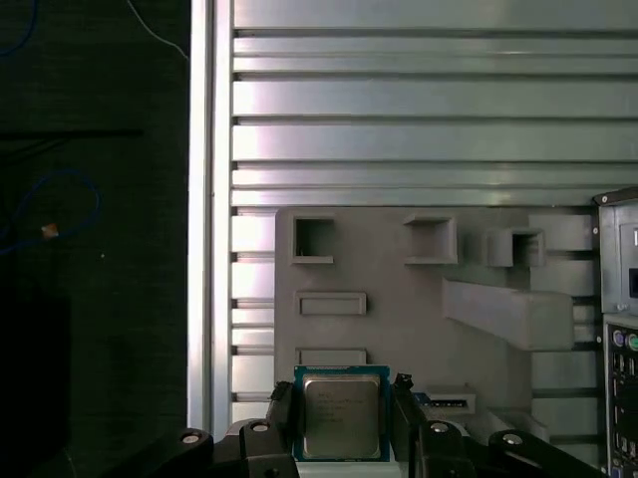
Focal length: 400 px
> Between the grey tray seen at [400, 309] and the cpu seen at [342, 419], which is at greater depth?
the grey tray
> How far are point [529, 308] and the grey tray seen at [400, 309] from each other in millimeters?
roughly 145 millimeters
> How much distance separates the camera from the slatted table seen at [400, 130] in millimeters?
roughly 347 millimeters
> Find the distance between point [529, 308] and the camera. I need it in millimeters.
roughly 195 millimeters
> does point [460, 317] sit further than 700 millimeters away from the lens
no
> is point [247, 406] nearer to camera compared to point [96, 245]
yes
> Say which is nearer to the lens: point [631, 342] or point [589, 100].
point [631, 342]
